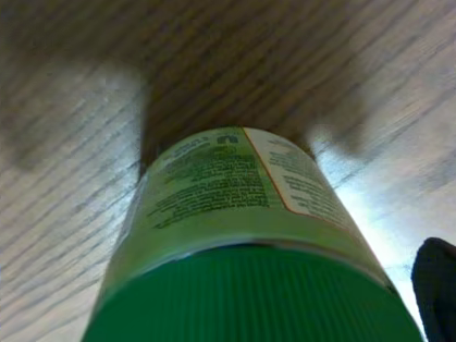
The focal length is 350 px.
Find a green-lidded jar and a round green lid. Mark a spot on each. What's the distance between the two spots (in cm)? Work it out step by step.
Green-lidded jar: at (245, 265), depth ≈ 5.6 cm
Round green lid: at (249, 293), depth ≈ 5.2 cm
Difference across the image ≈ 0.3 cm
Depth difference = 5.6 - 5.2 = 0.4 cm
Straight-line distance = √(difference across the image² + depth difference²) = √(0.3² + 0.4²) = 0.5 cm
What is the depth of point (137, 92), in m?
0.111
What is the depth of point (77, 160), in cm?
12.0
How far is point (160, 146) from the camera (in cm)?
11.8
